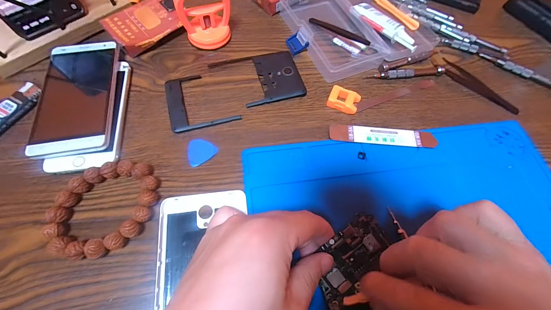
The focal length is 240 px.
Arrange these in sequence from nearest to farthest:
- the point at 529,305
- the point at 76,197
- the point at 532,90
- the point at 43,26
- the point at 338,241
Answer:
the point at 529,305
the point at 338,241
the point at 76,197
the point at 43,26
the point at 532,90

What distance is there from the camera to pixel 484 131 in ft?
0.92

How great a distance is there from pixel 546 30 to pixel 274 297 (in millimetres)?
528

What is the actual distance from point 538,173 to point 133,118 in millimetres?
438

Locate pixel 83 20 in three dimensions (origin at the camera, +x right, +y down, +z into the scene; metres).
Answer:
(-0.236, -0.166, 0.299)

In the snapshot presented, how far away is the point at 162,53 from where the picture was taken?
306 mm

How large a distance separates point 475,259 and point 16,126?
0.41 metres

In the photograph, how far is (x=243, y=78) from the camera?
0.966ft

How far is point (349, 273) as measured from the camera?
0.19m

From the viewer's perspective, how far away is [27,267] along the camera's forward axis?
201 millimetres

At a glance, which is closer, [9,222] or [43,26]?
[9,222]

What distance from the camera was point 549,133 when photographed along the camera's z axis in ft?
0.94

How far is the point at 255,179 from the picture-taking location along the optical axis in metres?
0.24

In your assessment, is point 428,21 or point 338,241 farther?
point 428,21

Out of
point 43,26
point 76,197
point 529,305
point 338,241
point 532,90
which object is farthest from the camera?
point 532,90

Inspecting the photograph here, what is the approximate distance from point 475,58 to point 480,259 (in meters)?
0.31

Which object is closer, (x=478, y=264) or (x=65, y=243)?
(x=478, y=264)

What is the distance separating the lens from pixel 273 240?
5.47 inches

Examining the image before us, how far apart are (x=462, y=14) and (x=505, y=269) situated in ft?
1.32

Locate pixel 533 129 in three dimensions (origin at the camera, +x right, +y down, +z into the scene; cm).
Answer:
(30.2, -2.9, 28.4)

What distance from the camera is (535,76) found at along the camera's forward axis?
0.31 metres

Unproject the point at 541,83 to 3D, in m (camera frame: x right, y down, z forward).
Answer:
(0.345, -0.092, 0.315)

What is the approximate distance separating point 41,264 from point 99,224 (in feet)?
0.17
